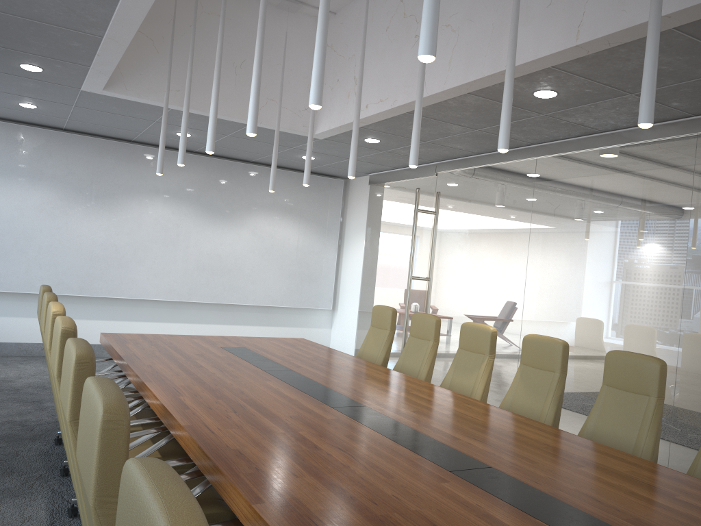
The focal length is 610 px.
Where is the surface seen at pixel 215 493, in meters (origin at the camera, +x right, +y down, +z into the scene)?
(-0.77, 1.31, 3.46)

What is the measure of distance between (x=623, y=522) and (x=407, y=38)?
5023 millimetres

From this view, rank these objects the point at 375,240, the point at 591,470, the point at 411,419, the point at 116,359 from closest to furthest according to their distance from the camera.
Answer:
the point at 591,470, the point at 411,419, the point at 116,359, the point at 375,240

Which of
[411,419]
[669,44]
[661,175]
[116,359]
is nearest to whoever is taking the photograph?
[411,419]

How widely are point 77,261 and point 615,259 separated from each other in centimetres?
761

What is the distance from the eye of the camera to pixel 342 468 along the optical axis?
2747 mm

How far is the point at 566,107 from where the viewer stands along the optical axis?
574cm

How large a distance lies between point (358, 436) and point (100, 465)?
193cm

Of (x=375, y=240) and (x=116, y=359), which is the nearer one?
(x=116, y=359)

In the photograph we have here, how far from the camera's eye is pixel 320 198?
11.3 metres

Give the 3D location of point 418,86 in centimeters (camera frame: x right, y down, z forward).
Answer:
(53, -137, 473)

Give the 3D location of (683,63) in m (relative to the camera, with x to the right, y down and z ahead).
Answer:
(2.42, -1.45, 4.41)

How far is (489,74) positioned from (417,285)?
15.6 feet

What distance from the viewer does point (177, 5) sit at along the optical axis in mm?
7043

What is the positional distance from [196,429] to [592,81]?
4068mm

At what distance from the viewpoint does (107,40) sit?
503cm

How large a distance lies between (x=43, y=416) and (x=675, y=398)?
6.17 m

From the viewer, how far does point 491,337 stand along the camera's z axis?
17.5ft

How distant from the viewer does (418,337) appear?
6223 millimetres

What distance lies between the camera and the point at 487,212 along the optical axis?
8.12 meters

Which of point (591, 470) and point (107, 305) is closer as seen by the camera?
point (591, 470)

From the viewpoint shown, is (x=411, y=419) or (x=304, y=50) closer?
(x=411, y=419)

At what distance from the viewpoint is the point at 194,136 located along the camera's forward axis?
891 cm
